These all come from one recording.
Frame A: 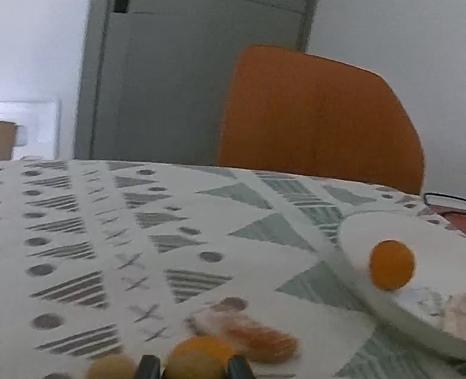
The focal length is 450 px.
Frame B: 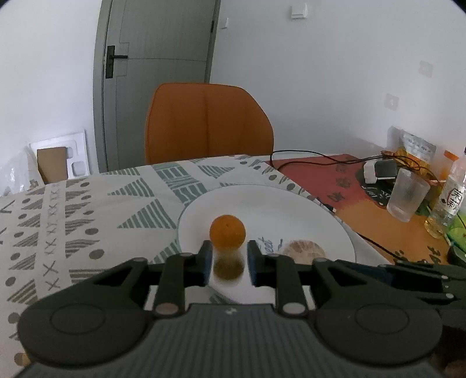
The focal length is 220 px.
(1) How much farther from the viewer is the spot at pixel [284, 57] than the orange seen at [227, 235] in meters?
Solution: 0.691 metres
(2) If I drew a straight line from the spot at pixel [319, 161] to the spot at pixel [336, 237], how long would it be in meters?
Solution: 0.401 metres
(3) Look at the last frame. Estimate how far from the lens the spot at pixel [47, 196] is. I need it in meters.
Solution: 0.277 metres
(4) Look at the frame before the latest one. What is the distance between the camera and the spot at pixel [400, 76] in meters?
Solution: 1.316 metres
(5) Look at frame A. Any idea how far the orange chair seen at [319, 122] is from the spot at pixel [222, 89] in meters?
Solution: 0.940 metres
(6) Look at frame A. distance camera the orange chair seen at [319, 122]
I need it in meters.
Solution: 0.884 metres
